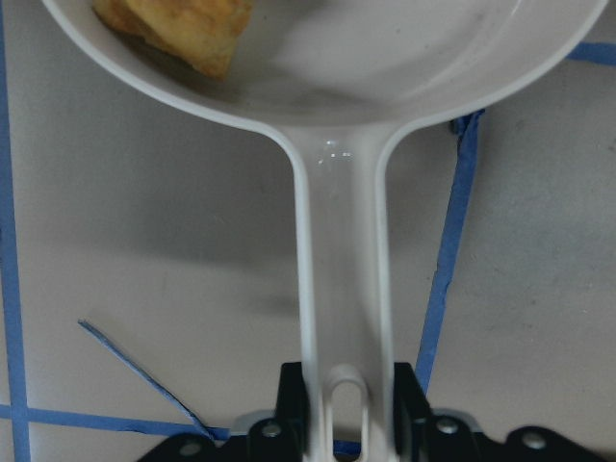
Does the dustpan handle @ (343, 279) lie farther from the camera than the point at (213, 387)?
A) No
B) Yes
A) No
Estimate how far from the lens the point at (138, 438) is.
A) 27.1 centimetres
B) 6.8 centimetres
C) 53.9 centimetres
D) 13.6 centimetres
A) 27.1 centimetres
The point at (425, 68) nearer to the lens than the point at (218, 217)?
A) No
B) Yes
B) Yes
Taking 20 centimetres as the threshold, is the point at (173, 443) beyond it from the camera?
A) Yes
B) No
B) No
